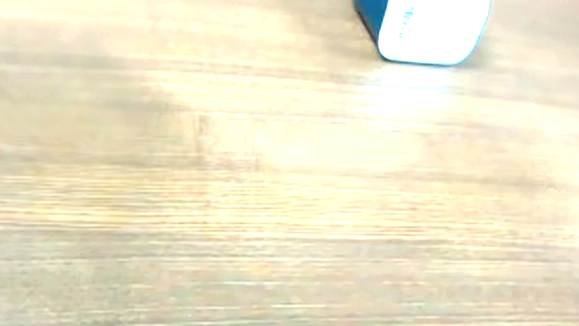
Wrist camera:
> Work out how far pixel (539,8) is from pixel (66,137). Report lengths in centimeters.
52.0 centimetres
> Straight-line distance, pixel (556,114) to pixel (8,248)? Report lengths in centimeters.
43.1 centimetres
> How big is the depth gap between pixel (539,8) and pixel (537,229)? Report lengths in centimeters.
26.6 centimetres
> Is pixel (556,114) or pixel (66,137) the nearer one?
pixel (66,137)
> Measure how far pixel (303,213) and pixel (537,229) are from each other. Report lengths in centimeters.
16.1 centimetres
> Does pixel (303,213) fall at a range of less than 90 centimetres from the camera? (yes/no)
yes
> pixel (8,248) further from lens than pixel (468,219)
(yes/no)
no
